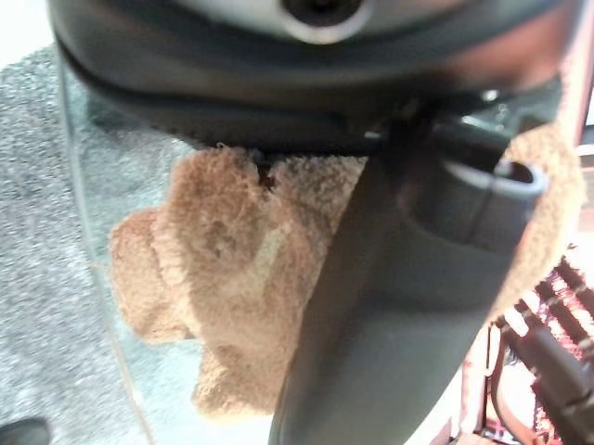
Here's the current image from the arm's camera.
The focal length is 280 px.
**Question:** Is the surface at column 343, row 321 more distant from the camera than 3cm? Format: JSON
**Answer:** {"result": true}

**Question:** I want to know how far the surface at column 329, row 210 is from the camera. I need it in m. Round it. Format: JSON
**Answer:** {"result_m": 0.07}

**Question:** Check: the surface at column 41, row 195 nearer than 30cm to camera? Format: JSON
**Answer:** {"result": false}

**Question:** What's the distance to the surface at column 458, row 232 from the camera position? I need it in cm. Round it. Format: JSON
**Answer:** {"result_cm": 5}

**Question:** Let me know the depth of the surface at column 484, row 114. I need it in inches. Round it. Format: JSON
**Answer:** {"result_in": 2}

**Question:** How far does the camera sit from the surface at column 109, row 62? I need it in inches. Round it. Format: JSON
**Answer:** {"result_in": 2}

